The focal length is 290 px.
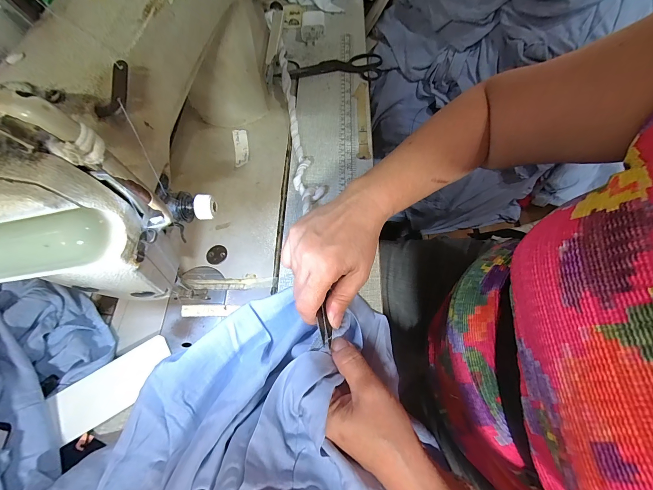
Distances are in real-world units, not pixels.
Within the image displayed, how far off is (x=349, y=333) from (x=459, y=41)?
49.8 cm

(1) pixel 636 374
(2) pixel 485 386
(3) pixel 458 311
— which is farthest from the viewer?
(3) pixel 458 311

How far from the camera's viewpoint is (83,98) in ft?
0.511

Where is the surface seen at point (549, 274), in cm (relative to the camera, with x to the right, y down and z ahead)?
(17.1, 2.2, 22.5)

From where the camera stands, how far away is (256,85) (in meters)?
0.409

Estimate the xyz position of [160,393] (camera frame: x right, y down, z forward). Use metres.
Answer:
(-0.138, 0.123, 0.246)

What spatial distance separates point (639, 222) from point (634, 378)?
94 mm

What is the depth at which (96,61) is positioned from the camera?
0.552ft

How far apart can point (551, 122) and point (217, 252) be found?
0.358 metres

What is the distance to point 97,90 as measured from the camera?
162 mm

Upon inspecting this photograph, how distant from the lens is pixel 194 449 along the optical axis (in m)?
0.209

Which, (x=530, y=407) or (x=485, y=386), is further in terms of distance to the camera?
(x=485, y=386)

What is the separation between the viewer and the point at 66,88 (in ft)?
0.506

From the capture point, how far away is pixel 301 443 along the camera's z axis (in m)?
0.226

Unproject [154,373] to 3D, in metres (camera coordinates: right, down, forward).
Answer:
(-0.145, 0.108, 0.248)

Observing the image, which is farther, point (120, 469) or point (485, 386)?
point (485, 386)

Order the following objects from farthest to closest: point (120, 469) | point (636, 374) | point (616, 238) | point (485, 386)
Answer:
point (485, 386) → point (120, 469) → point (616, 238) → point (636, 374)

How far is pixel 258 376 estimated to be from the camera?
9.20 inches

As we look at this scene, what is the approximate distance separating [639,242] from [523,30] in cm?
39.4

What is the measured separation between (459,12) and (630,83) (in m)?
0.371

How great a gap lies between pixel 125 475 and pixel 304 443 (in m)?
0.145

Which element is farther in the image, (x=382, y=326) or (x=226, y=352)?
(x=382, y=326)

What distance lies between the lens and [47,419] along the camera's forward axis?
10.22 inches
